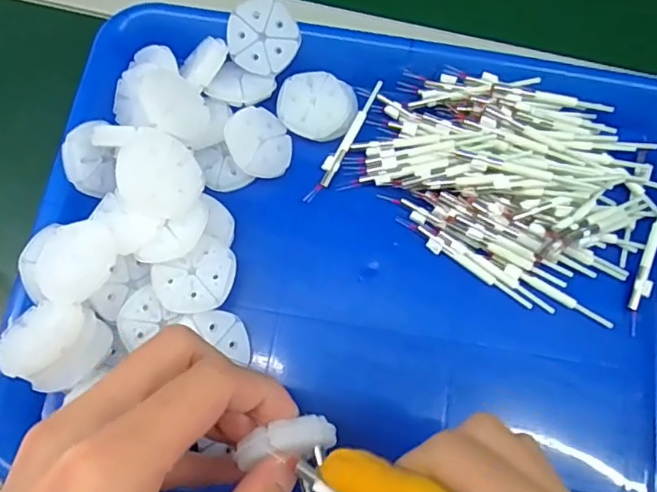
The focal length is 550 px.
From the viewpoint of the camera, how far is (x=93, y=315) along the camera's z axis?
9.78 inches

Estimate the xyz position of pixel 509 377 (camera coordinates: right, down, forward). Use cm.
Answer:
(9.0, 6.5, 27.6)

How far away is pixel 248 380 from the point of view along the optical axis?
0.612 feet

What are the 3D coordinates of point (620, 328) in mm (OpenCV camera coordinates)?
(149, 42, 285)

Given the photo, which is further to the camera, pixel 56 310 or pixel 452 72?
pixel 452 72

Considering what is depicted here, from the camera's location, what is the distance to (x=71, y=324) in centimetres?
23.3

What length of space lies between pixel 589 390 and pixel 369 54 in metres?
0.209

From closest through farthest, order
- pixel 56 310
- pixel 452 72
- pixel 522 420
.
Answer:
1. pixel 56 310
2. pixel 522 420
3. pixel 452 72

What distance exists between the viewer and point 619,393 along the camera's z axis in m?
0.279

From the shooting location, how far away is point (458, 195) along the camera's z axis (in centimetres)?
29.2

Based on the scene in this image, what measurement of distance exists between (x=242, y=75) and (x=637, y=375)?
25.7 centimetres

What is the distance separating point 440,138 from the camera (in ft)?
0.964

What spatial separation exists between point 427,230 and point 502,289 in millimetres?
49

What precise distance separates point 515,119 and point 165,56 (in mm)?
188

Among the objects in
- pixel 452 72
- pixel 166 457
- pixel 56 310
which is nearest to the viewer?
pixel 166 457

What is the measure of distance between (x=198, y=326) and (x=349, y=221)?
0.312 feet

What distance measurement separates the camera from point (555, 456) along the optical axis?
0.268 m

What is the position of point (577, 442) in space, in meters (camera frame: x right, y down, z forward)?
(0.121, 0.096, 0.271)

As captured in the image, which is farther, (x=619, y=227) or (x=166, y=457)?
(x=619, y=227)

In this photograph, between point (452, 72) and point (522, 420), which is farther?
point (452, 72)

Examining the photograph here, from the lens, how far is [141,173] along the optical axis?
242mm

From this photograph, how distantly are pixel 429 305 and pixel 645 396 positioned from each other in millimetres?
115

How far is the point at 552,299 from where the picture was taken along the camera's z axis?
28.4cm
